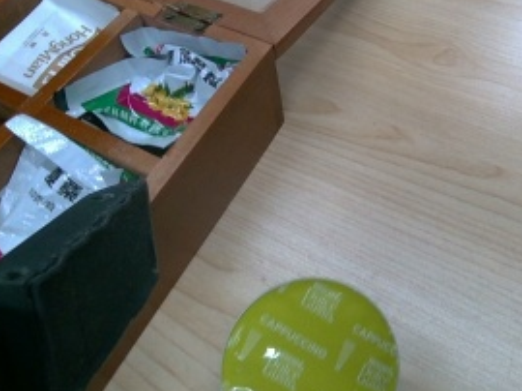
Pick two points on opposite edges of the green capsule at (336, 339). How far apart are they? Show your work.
Real size ≈ 5.2 cm
Opposite edges: (229, 339), (395, 339)
Size in the image = 395 - 229 = 166 px
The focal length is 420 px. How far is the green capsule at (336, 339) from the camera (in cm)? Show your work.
Depth = focal length * real size / size in the image = 420 * 5.2 / 166 = 13.2 cm
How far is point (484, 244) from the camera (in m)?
0.177
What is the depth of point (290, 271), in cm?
17.5
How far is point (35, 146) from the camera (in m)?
0.144
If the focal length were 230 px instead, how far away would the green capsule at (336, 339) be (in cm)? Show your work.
Depth = focal length * real size / size in the image = 230 * 5.2 / 166 = 7.2 cm
